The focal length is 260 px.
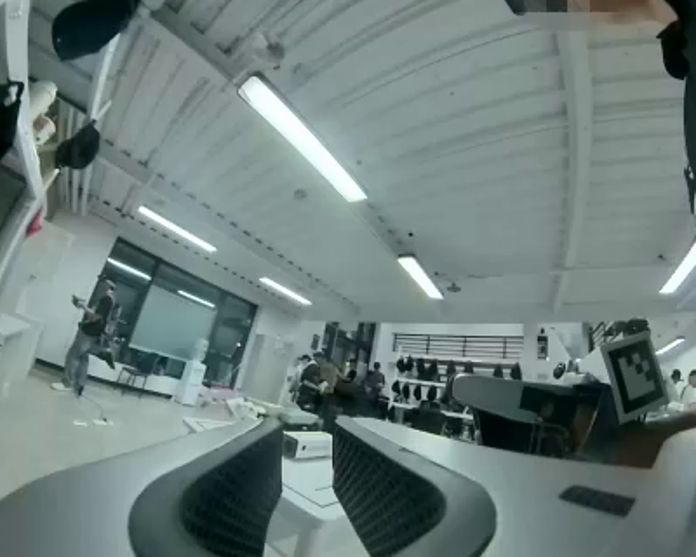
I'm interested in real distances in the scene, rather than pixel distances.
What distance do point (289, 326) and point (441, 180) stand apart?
4.64 m

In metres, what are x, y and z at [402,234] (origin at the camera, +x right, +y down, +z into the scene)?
(0.679, -0.546, 3.244)

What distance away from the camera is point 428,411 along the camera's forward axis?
11.674 ft

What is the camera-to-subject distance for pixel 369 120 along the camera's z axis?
1908mm

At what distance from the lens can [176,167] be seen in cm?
259.9

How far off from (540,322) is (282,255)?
14.659 ft

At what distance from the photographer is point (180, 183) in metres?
2.87

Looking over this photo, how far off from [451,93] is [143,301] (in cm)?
547.4

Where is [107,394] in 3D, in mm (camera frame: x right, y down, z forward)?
(-3604, 1768, 2762)

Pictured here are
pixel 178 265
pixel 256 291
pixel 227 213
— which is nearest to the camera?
pixel 227 213

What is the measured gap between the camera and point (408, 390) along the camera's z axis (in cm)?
420.2

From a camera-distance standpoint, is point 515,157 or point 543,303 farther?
point 543,303

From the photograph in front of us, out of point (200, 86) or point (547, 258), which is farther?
point (547, 258)

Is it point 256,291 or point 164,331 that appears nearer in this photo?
point 164,331

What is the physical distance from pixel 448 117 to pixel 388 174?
30.49 inches

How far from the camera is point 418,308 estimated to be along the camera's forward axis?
5185mm

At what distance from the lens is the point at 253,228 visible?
370.6 cm

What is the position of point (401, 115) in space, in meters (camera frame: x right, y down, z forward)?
(0.426, -1.218, 1.827)

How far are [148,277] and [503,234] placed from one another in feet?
18.93

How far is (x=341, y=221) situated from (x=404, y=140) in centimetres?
140.2

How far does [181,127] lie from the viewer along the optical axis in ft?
6.80

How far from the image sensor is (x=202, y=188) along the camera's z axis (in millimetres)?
2932

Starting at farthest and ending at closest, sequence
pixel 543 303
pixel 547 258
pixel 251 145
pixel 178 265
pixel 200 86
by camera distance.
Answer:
pixel 178 265 > pixel 543 303 > pixel 547 258 > pixel 251 145 > pixel 200 86
